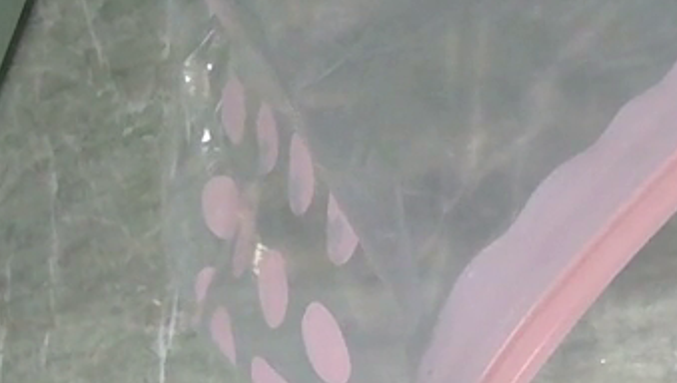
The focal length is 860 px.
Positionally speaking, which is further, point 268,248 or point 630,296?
point 268,248

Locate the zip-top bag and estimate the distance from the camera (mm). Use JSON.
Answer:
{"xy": [484, 20], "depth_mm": 352}

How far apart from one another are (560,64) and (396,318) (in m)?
0.133

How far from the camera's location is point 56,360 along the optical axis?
1.550 ft

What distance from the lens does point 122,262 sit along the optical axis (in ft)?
1.456

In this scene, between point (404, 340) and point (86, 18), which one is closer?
point (404, 340)

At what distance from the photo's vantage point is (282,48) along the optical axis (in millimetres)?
390

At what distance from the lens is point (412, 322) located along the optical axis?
0.387 m

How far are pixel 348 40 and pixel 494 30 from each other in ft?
0.206

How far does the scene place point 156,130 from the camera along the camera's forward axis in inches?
16.60

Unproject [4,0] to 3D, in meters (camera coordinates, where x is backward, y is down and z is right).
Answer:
(-0.414, -0.080, -0.140)

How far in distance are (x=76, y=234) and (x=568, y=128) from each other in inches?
9.77

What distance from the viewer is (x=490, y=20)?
0.351 metres

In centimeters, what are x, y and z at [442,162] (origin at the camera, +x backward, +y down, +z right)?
(-36.9, -1.2, 4.5)

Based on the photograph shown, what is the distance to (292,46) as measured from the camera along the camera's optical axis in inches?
15.25

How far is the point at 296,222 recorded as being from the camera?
40.2 centimetres

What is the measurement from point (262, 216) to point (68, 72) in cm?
11.3

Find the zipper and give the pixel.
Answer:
(644, 190)

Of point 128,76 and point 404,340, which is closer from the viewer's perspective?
point 404,340
